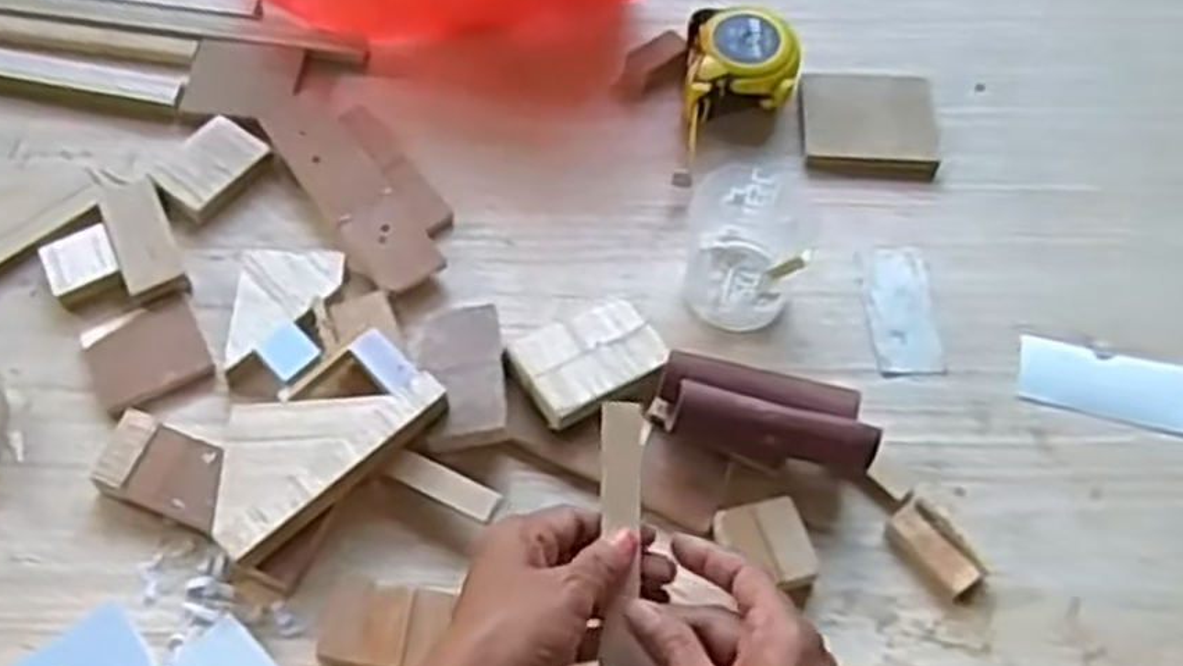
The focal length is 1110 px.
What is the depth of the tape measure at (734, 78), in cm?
69.9
